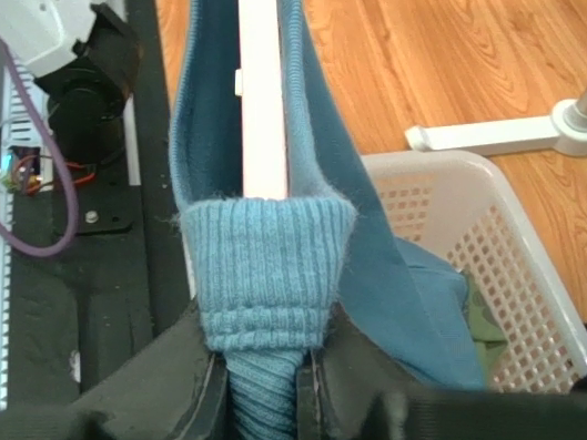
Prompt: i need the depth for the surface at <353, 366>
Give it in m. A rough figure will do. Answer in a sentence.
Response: In this image, the depth of the surface at <353, 366> is roughly 0.09 m.

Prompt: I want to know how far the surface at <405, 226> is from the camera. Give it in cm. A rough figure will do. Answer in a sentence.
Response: Relative to the camera, the surface at <405, 226> sits at a depth of 63 cm.

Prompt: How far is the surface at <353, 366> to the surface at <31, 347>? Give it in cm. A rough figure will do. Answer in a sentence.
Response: The surface at <353, 366> and the surface at <31, 347> are 53 cm apart.

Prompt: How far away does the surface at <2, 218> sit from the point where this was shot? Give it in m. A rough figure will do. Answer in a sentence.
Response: From the lens, the surface at <2, 218> is about 0.63 m away.

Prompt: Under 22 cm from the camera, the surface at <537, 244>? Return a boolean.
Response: False

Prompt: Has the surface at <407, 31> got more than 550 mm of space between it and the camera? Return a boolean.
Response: True

